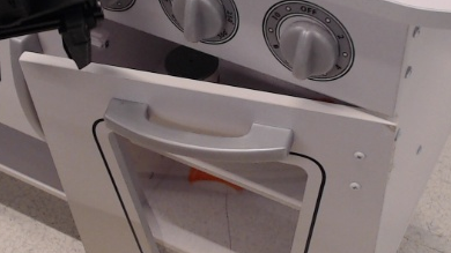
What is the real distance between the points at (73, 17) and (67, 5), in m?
0.014
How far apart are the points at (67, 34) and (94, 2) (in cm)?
2.4
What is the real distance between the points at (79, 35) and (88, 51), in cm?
2.2
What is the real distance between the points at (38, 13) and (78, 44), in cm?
3.6
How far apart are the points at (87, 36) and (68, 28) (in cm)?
1.4
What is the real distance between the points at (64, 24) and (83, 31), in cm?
1.2
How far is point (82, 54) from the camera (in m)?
0.436
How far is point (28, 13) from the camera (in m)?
0.390
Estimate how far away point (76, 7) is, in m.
0.407
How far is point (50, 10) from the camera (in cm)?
39.4
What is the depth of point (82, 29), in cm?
40.9
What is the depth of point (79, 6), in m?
0.407
